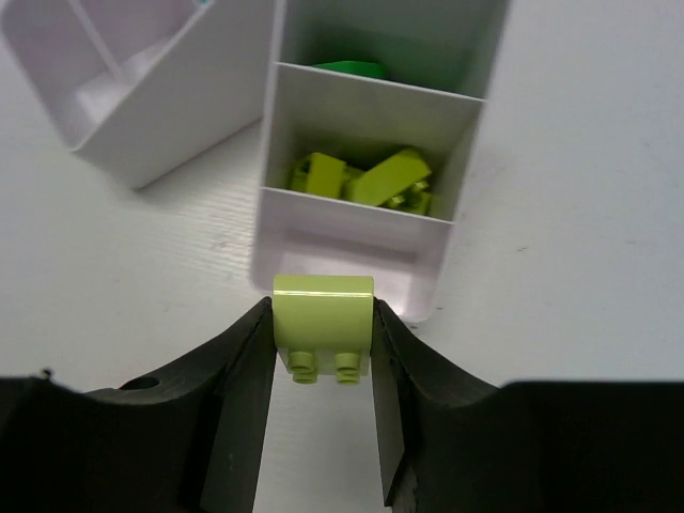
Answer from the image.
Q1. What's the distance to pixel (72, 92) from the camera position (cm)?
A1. Approximately 29.0 cm.

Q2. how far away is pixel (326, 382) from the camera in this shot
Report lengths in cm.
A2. Approximately 27.4 cm.

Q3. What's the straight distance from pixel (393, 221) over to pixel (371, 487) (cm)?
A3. Approximately 17.4 cm.

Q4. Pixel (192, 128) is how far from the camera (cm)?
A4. Approximately 26.1 cm.

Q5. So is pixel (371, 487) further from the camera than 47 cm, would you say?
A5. Nope.

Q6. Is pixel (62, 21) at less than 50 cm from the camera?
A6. Yep.

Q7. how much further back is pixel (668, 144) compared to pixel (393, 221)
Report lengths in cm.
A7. Approximately 8.9 cm.

